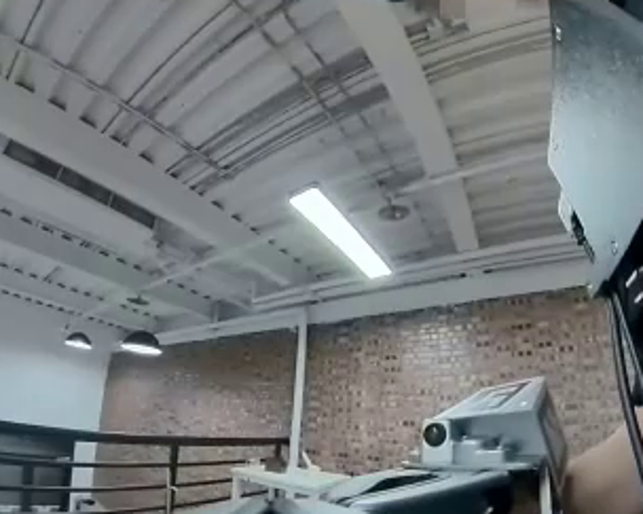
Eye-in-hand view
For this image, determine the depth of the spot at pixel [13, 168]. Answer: 2.43 m
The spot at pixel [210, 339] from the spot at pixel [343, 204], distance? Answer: 4.29 m
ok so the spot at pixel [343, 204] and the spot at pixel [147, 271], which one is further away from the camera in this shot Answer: the spot at pixel [147, 271]
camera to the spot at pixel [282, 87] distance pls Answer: 2.77 m
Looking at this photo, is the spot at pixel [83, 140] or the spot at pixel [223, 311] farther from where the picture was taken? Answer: the spot at pixel [223, 311]
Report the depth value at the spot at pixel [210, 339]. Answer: 6.46 m
